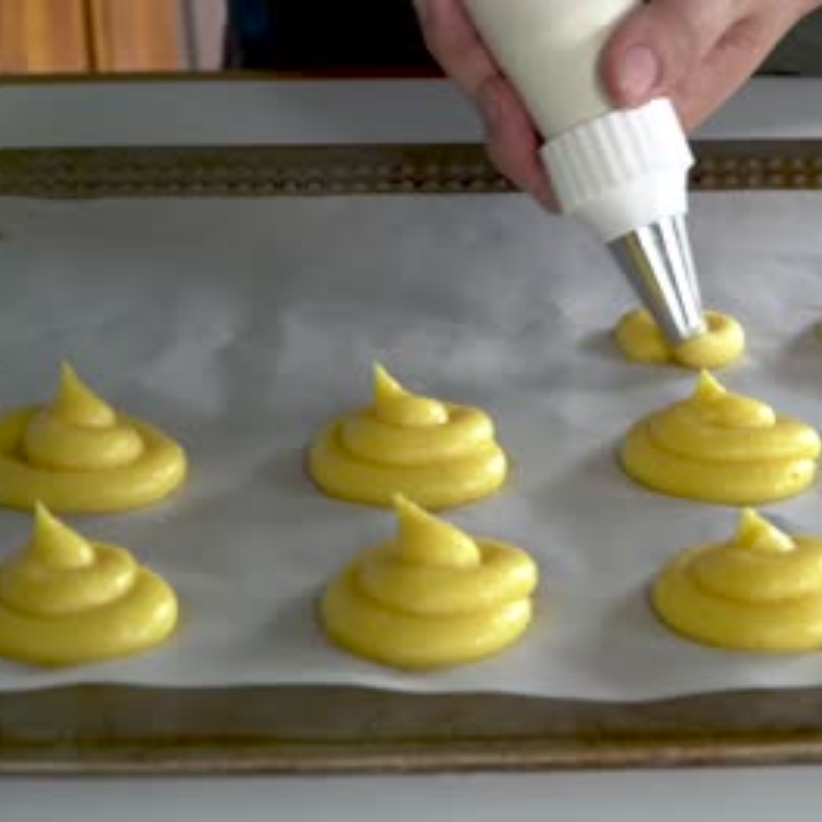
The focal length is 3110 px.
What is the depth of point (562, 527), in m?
0.942
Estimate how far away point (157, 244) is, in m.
1.131
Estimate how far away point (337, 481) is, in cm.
95.7
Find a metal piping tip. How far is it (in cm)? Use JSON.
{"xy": [664, 275], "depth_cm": 100.3}
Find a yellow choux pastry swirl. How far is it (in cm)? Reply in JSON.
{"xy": [63, 602], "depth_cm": 87.7}
